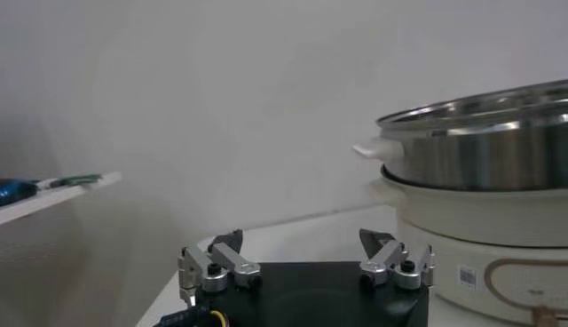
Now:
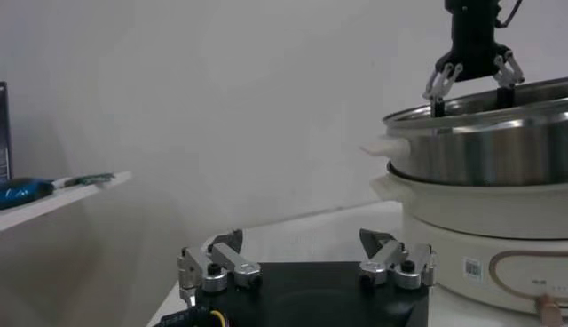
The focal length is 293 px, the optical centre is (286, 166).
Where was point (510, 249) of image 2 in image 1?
[506, 257]
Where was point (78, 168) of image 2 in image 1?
[67, 168]
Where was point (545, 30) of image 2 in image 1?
[542, 33]
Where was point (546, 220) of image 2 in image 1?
[544, 227]
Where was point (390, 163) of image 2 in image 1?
[384, 166]
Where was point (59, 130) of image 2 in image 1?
[48, 129]
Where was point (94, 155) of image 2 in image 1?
[83, 155]
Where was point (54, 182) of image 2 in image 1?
[38, 183]
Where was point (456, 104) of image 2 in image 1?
[451, 106]
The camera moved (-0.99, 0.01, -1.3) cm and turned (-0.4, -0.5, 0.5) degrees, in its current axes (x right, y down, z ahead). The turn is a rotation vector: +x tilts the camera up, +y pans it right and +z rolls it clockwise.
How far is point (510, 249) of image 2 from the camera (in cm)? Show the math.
Same point in image 1: (506, 257)
Lens distortion: small
Without the rotation = (506, 257) rotated by (0.4, 0.5, -0.5) degrees = (510, 253)
Shift in y = 253 - 249 = 4 px, too small to triangulate
Estimated depth ≈ 28.5 cm
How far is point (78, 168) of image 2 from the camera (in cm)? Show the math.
Same point in image 1: (67, 168)
Lens distortion: small
Without the rotation = (67, 168) rotated by (0.4, 0.5, -0.5) degrees = (71, 168)
Shift in x = 71 - 78 = -7 px, too small to triangulate
Estimated depth ≈ 73.9 cm
